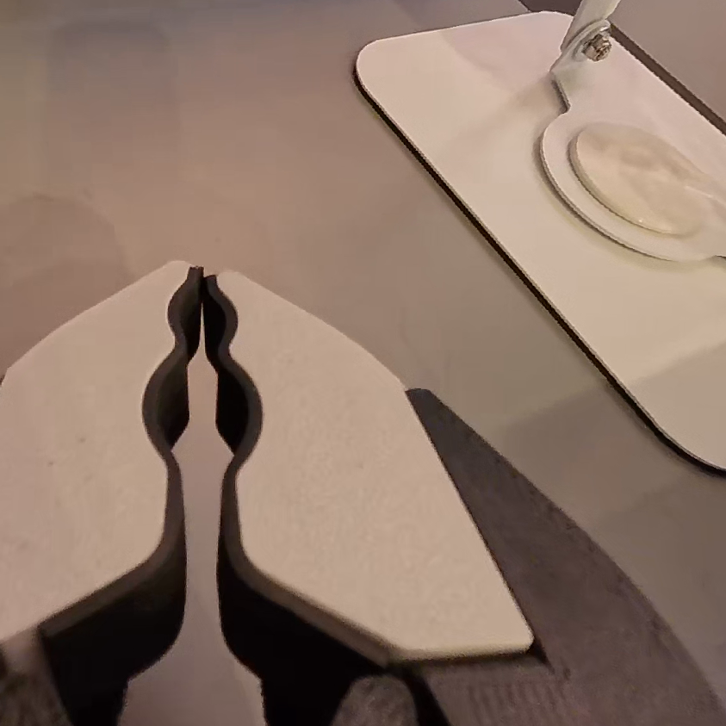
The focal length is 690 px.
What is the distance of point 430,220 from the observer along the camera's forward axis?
27.7 cm

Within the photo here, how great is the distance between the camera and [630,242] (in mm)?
299

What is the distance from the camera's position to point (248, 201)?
24.6 cm

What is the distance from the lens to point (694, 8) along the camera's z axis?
460 mm

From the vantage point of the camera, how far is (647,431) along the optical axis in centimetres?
26.1

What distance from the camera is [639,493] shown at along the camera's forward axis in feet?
0.807

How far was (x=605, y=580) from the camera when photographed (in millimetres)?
80

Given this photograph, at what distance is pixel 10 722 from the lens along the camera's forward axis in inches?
2.15
